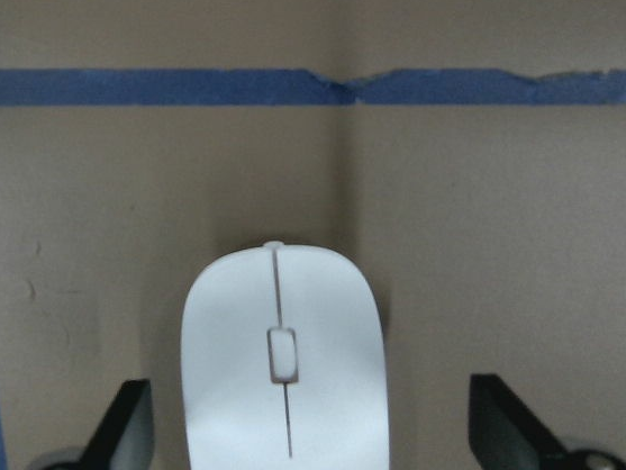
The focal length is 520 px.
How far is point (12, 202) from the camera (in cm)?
15.0
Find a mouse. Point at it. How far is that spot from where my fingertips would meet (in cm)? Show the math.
Where the fingertips would meet: pixel (307, 388), depth ≈ 16.0 cm
Mouse: pixel (284, 363), depth ≈ 14.2 cm
Ahead = object depth − fingertip depth = 14.2 − 16.0 = -1.8 cm
Right of the fingertips ≈ -0.7 cm
Down from the fingertips ≈ -1.3 cm
Distance = √(ahead² + right² + down²) = √((-1.8)² + (-0.7)² + (-1.3)²) = 2.3 cm
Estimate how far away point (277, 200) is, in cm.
15.2
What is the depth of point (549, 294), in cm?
16.2
